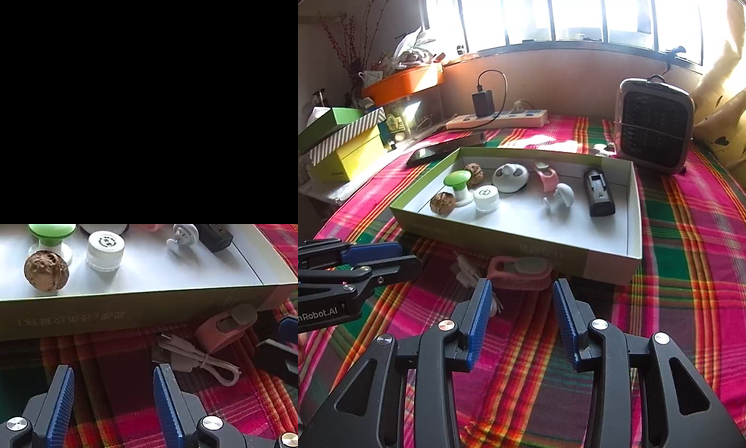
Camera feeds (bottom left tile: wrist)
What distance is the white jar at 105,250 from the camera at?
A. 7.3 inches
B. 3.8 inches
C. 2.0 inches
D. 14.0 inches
A.
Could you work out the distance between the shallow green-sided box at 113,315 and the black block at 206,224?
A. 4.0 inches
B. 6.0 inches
B.
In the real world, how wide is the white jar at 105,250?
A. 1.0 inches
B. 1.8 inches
A.
